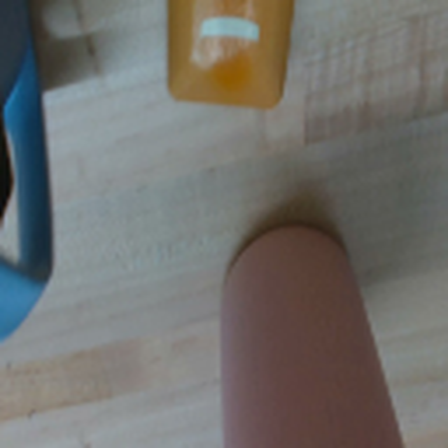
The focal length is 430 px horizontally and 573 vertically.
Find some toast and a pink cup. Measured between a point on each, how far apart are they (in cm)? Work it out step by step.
Toast: at (229, 50), depth: about 14.5 cm
Pink cup: at (313, 341), depth: about 16.2 cm
Offset in the image plane: about 8.3 cm
Depth offset = 16.2 - 14.5 = 1.7 cm
Distance = sqrt(offset in the image plane^2 + depth offset^2) = sqrt(8.3^2 + 1.7^2) = 8.5 cm
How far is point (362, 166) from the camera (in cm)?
19.6
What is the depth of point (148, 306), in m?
0.226
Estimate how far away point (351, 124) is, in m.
0.187
